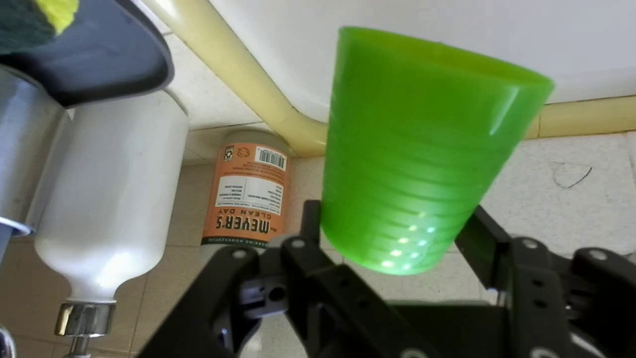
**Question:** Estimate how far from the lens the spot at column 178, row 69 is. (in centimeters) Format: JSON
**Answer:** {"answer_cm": 25.0}

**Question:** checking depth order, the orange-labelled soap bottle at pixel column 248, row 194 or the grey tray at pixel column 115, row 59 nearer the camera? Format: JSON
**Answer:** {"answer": "grey tray"}

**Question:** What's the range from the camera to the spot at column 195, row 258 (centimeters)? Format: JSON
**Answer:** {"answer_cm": 38.3}

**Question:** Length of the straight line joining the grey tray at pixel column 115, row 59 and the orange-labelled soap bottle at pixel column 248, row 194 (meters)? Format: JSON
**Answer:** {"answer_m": 0.153}

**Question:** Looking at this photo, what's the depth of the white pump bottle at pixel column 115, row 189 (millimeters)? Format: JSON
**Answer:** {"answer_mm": 237}

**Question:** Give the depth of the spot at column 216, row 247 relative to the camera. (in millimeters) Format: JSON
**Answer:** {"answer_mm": 287}

